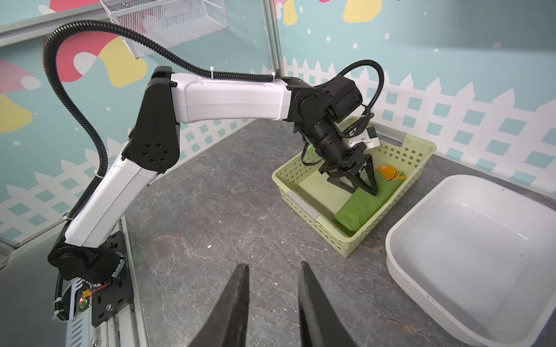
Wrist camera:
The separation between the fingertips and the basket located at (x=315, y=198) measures 15.5 inches.
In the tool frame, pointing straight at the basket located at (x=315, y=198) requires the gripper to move down.
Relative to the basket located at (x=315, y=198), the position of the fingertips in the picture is lower.
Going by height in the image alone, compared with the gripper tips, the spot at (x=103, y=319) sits lower.
